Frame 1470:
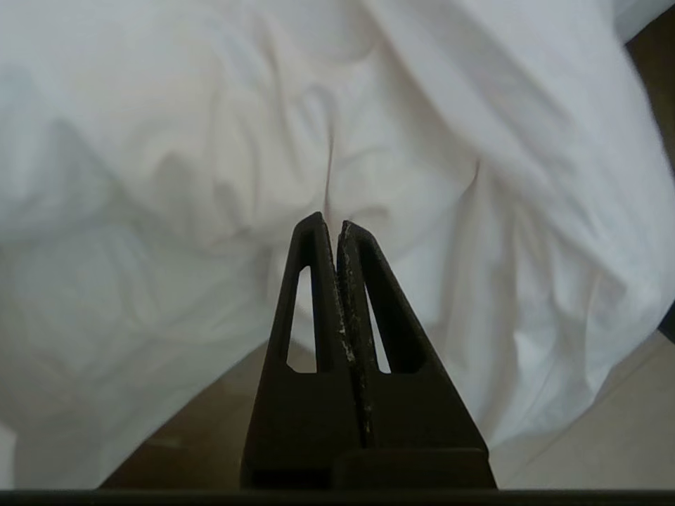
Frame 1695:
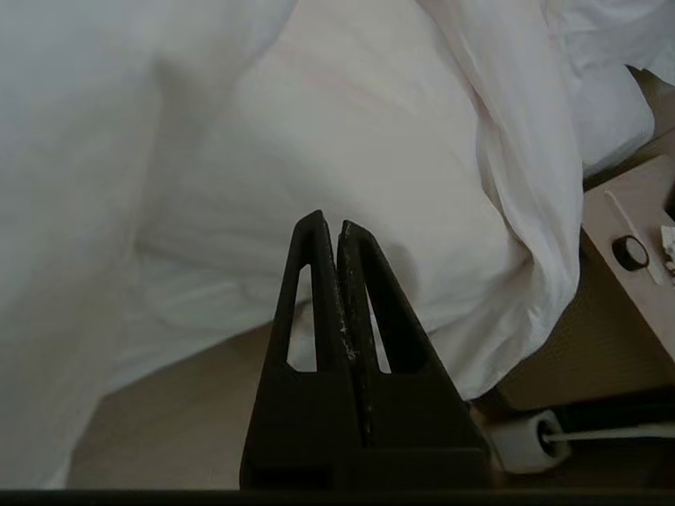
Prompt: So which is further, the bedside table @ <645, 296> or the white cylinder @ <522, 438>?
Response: The white cylinder

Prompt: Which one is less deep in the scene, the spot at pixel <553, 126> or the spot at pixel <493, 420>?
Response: The spot at pixel <553, 126>

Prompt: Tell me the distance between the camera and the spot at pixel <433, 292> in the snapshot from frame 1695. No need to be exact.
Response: 35 cm

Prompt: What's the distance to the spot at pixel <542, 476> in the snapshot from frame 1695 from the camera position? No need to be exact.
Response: 101 cm

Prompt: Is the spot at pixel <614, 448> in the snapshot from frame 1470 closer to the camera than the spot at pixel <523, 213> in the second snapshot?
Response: Nope

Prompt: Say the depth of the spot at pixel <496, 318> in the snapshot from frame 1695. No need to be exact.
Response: 47 cm

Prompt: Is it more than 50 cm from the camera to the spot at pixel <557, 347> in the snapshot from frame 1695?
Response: Yep

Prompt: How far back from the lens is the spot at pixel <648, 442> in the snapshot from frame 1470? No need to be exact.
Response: 83 cm

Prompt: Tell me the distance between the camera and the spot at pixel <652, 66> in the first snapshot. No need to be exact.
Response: 89 cm

